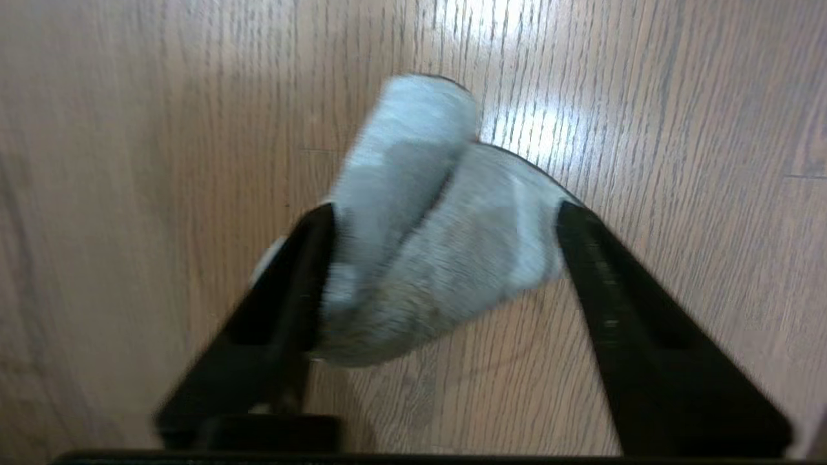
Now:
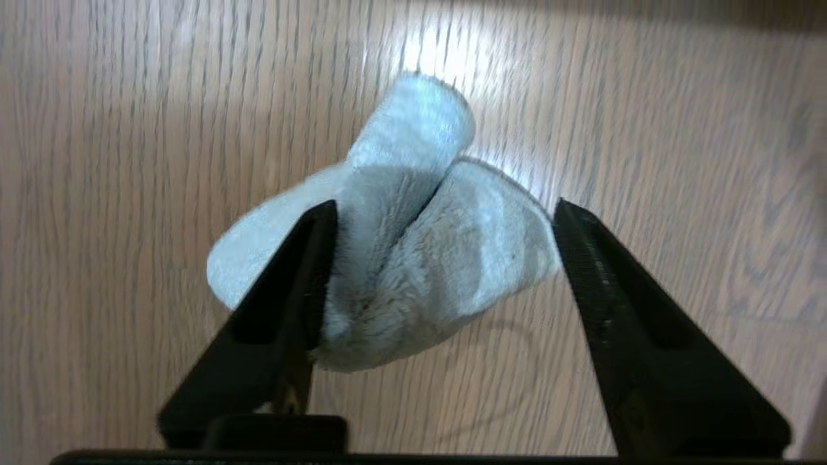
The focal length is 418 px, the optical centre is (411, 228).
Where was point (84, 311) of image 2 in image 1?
[236, 186]
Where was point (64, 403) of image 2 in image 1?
[222, 265]
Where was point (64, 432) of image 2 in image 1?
[223, 288]
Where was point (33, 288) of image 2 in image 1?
[197, 168]
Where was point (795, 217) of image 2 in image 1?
out of view
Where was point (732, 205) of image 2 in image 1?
[819, 71]
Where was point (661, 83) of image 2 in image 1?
out of view
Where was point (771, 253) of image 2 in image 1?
out of view
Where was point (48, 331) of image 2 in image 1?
[209, 204]
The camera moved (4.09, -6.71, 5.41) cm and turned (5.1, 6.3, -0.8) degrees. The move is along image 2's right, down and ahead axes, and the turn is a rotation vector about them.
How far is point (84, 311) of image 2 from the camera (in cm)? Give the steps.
Match in image 1: (236, 186)
Lens distortion: small
With the camera's turn undone = (236, 186) rotated by (-5.1, -6.3, 0.8) degrees = (181, 219)
Disparity in x = 181 − 84 = 97 px
Pixels from centre = 181 − 411 = -230 px
Depth = (focal length × move right − pixels from centre × move ahead) / disparity = (418 × 4.09 − (-230) × 5.41) / 97 = (1709.62 − (-1244.3)) / 97 = 2953.92 / 97 = 30.5 cm
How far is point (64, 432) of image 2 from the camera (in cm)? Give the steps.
Match in image 1: (223, 288)
Lens distortion: small
With the camera's turn undone = (223, 288) rotated by (-5.1, -6.3, 0.8) degrees = (159, 328)
Disparity in y = 328 − 432 = -104 px
Pixels from centre = 328 − 228 = 100 px
Depth = (focal length × move down − pixels from centre × move ahead) / disparity = (418 × (-6.71) − 100 × 5.41) / (-104) = (-2804.78 − 541) / (-104) = -3345.78 / (-104) = 32.2 cm
